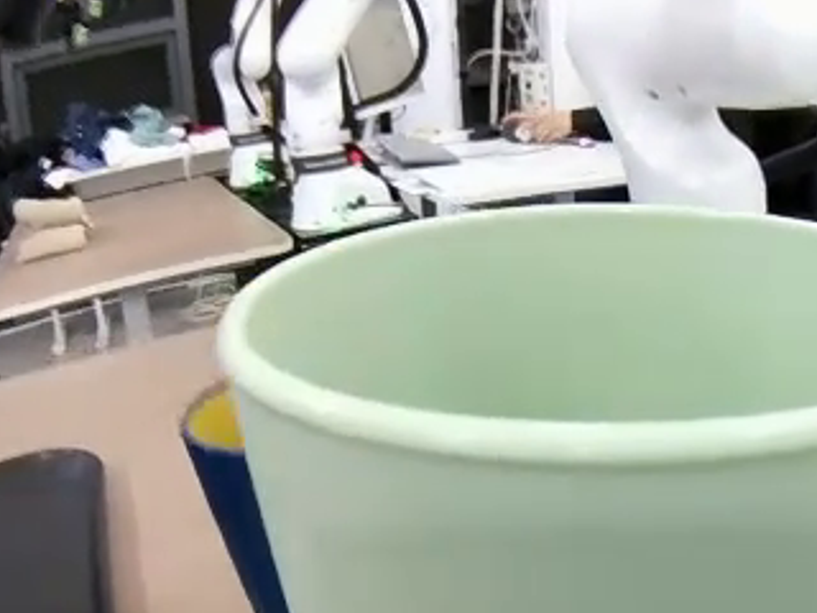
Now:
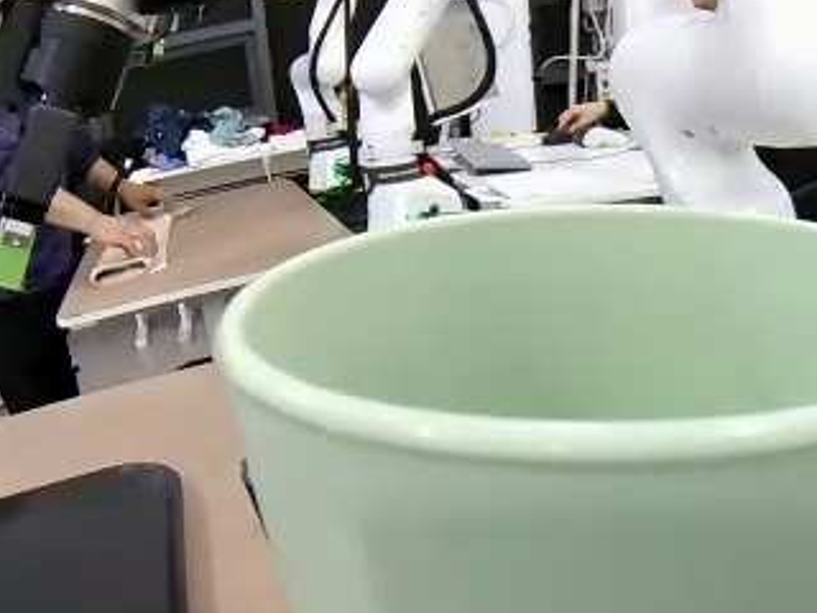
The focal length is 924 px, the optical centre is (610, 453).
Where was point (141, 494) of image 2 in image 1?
[61, 482]
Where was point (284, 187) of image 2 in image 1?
[205, 185]
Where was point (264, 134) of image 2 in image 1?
[184, 133]
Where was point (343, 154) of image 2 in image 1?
[266, 149]
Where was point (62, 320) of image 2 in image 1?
out of view
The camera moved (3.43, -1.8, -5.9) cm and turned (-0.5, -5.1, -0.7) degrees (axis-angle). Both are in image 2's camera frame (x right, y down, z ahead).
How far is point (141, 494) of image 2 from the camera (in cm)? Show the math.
In image 1: (61, 482)
Lens distortion: too large to triangulate
Depth by eye ≈ 57.3 cm
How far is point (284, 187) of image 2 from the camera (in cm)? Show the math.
In image 1: (205, 185)
Lens distortion: too large to triangulate
Depth by eye ≈ 241.2 cm
